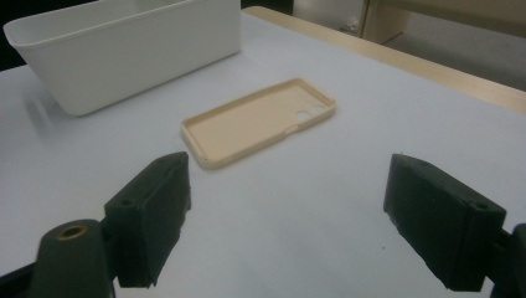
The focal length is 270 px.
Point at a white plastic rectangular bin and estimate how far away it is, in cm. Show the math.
Position in the image: (104, 47)
Edges: (33, 70), (239, 23)
Apparent span = √((239 - 33)² + (70 - 23)²) = 211 px
Physical span ≈ 25.6 cm
Distance from the camera = focal length × physical span / apparent span = 270 × 25.6 / 211 = 32.8 cm
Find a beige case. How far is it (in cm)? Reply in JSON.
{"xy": [228, 132], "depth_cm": 29.6}
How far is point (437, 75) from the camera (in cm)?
39.7
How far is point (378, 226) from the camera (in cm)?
21.0
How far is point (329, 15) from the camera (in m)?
2.298
